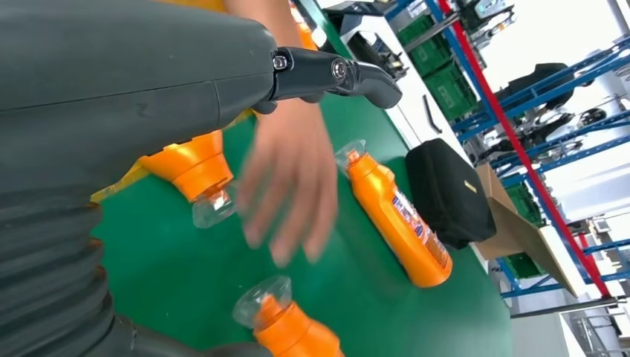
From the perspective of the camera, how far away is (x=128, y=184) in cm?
27.2
